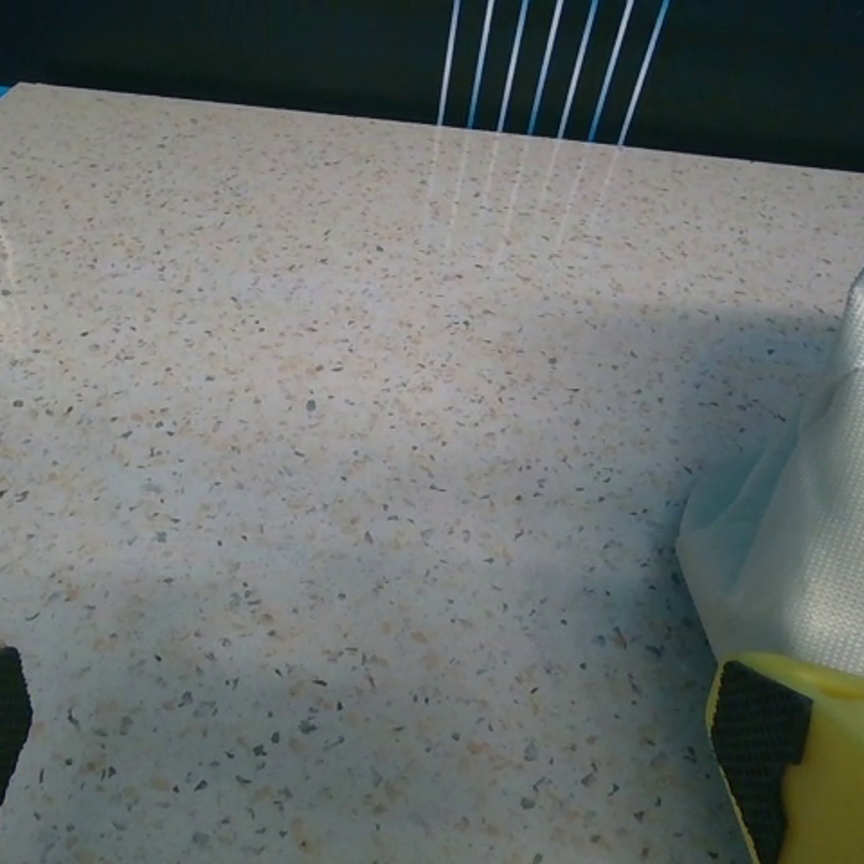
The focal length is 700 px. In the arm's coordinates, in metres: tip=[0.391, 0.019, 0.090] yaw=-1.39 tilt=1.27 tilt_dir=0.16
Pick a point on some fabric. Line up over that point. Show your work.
Fabric: at (803, 544)
Going straight down, the gripper lands at: (334, 856)
Gap right in the picture ~ 0.086 m
Gap up in the picture ~ 0.039 m
Picture right, in the arm's axes = (cos(yaw), sin(yaw)) = (cos(-1.39), sin(-1.39)) = (0.180, -0.984)
Picture up, in the arm's axes = (-sin(yaw), cos(yaw)) = (0.984, 0.180)
Move = gap right * picture right + gap up * picture up = 0.086 * (0.180, -0.984) + 0.039 * (0.984, 0.180) = (0.054, -0.078) m
Goal = tip + move = (0.391, 0.019) + (0.054, -0.078) = (0.445, -0.059) m
Length of the move = sqrt(0.054**2 + (-0.078)**2) = 0.095 m
Lined up before moving (within 0.02 m)? 0.095 >= 0.02, so no
